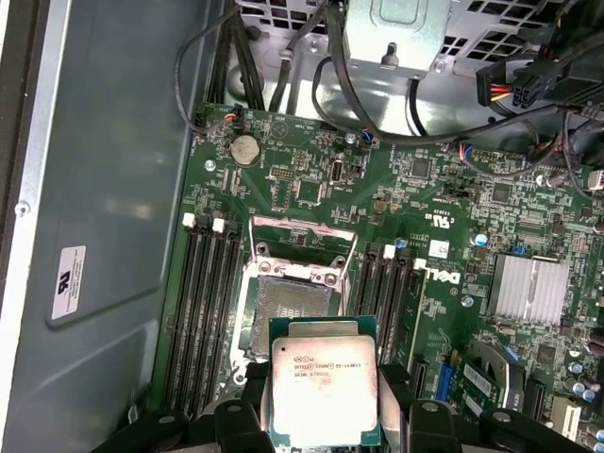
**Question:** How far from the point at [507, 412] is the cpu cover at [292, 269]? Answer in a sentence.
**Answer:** The vector from the cpu cover at [292, 269] to the point at [507, 412] has a length of 17 cm.

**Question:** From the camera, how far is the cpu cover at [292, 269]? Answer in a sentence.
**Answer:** In camera coordinates, the cpu cover at [292, 269] has a depth of 26 cm.

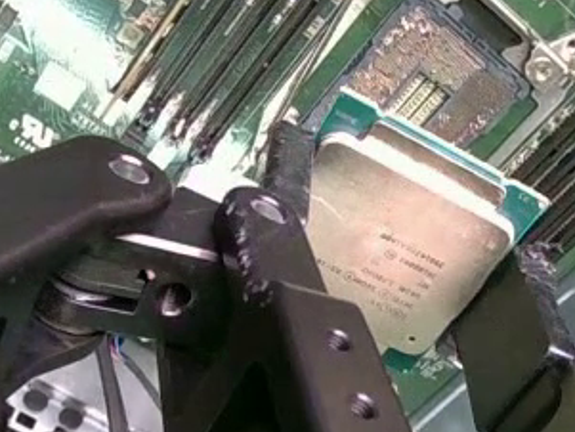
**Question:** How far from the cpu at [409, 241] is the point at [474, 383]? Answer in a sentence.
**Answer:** The vector from the point at [474, 383] to the cpu at [409, 241] has a length of 3 cm.

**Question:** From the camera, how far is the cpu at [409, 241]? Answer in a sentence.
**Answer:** In camera coordinates, the cpu at [409, 241] has a depth of 15 cm.

